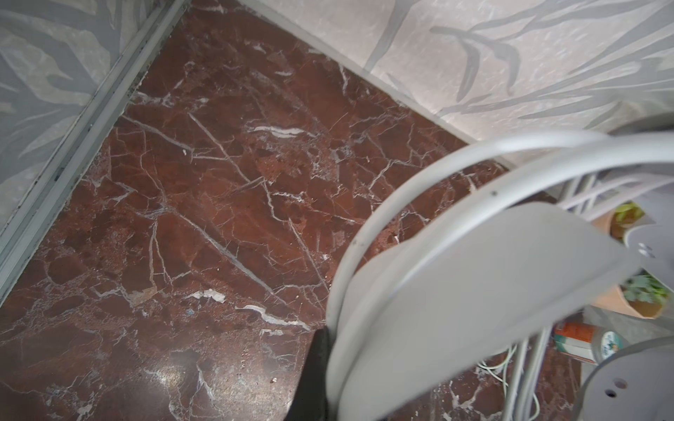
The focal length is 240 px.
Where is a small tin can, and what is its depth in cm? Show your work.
Location: (588, 342)
Edge pixels: (583, 361), (592, 325)
Size in pixels = √((592 − 583)² + (361 − 325)²) = 37 px
True size ≈ 8.0 cm
Distance from the camera = focal length × true size / size in pixels = 240 × 8.0 / 37 = 51.9 cm
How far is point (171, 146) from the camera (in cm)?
37.2
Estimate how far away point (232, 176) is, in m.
0.395
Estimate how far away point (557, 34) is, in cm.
36.9
